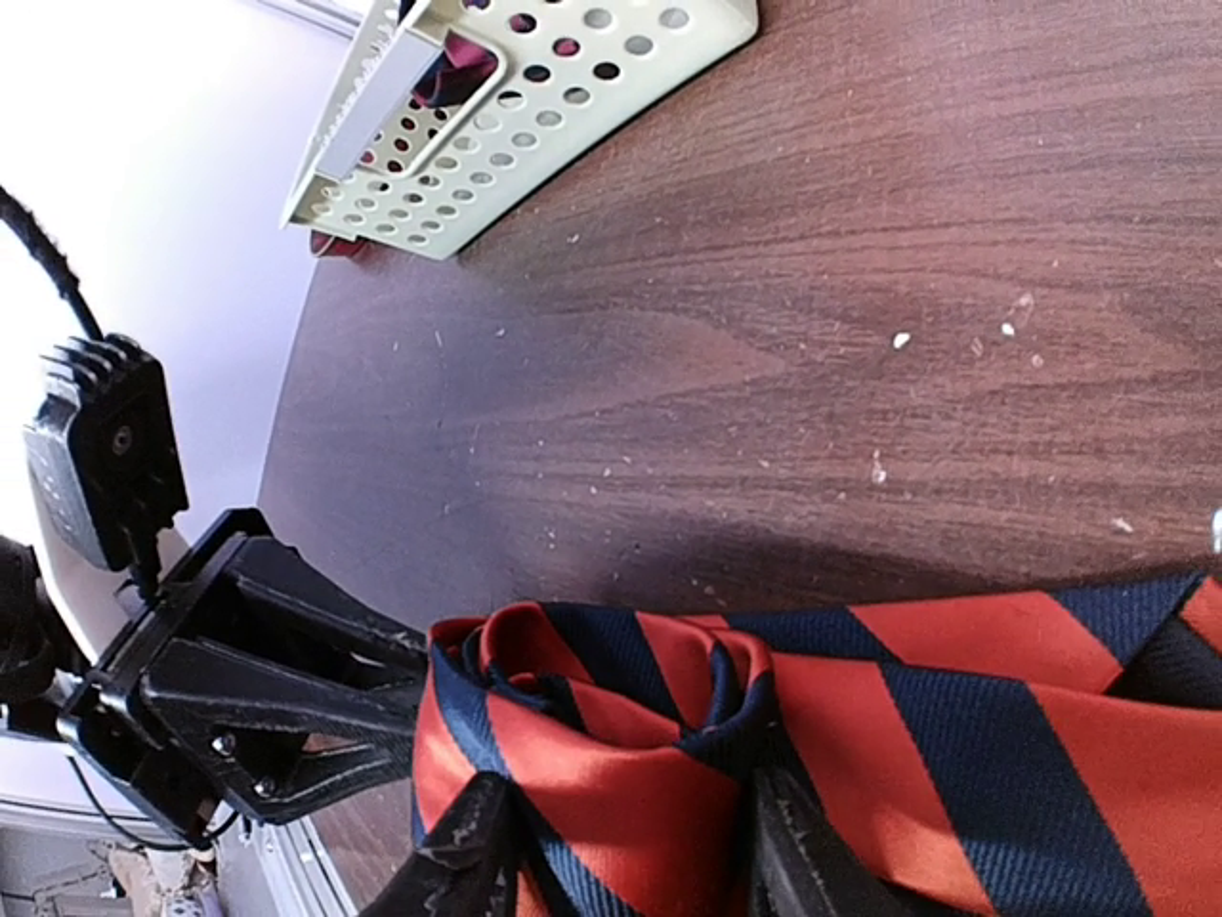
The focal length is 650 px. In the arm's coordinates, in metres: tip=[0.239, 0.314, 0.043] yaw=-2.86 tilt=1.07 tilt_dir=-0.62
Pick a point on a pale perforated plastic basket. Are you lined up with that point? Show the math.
Pale perforated plastic basket: pixel (409, 176)
Where the gripper would land if lowered straight down: (630, 803)
Offset right in the picture ≈ -0.102 m
Offset up in the picture ≈ 0.195 m
Picture right, in the arm's axes = (cos(yaw), sin(yaw)) = (cos(-2.86), sin(-2.86)) = (-0.961, -0.278)
Picture up, in the arm's axes = (-sin(yaw), cos(yaw)) = (0.278, -0.961)
Move = offset right × picture right + offset up × picture up = -0.102 × (-0.961, -0.278) + 0.195 × (0.278, -0.961) = (0.152, -0.159) m
Goal = tip + move = (0.239, 0.314) + (0.152, -0.159) = (0.391, 0.155) m
Distance to move = √(0.152² + (-0.159)²) = 0.220 m
Lined up (within 0.02 m)? 0.220 ≥ 0.02, so no
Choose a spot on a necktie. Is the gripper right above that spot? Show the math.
Necktie: pixel (1012, 753)
Where the gripper would land if lowered straight down: (630, 803)
Offset right in the picture ≈ 0.053 m
Offset up in the picture ≈ 0.006 m
Picture right, in the arm's axes = (cos(yaw), sin(yaw)) = (cos(-2.86), sin(-2.86)) = (-0.961, -0.278)
Picture up, in the arm's axes = (-sin(yaw), cos(yaw)) = (0.278, -0.961)
Move = offset right × picture right + offset up × picture up = 0.053 × (-0.961, -0.278) + 0.006 × (0.278, -0.961) = (-0.049, -0.021) m
Goal = tip + move = (0.239, 0.314) + (-0.049, -0.021) = (0.190, 0.293) m
Distance to move = √((-0.049)² + (-0.021)²) = 0.053 m
Lined up (within 0.02 m)? 0.053 ≥ 0.02, so no
